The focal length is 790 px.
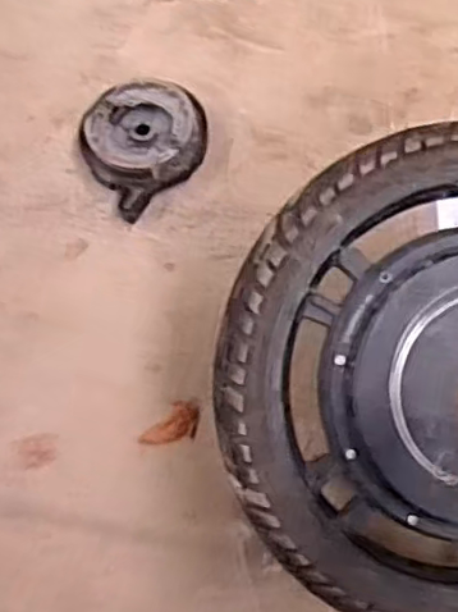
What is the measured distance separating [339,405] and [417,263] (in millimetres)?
117

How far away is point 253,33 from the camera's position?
90.1 centimetres

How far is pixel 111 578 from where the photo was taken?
665mm

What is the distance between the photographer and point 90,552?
26.53 inches

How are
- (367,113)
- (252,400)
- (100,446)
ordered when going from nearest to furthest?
(252,400)
(100,446)
(367,113)

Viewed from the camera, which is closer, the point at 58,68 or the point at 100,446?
the point at 100,446

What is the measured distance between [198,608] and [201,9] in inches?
25.70

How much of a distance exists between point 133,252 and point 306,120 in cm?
23.5

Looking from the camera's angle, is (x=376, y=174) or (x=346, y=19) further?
(x=346, y=19)

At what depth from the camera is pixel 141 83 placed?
33.13 inches

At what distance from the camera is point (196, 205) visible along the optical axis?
813mm

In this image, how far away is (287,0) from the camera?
919mm

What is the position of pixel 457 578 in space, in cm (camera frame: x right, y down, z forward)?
(17.2, 20.5, 56.9)

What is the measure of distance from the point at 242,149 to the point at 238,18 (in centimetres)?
18.1

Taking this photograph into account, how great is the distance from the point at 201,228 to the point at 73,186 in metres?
0.143

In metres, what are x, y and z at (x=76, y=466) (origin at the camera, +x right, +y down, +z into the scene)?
(-0.133, 0.142, 0.701)

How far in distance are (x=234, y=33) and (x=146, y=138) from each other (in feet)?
0.593

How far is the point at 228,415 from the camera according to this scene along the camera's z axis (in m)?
0.552

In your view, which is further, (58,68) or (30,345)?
(58,68)

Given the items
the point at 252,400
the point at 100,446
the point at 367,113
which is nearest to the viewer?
the point at 252,400

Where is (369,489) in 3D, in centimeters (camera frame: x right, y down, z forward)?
(10.3, 13.5, 56.6)

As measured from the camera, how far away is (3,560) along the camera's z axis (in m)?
0.673

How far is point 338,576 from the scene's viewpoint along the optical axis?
0.555 metres
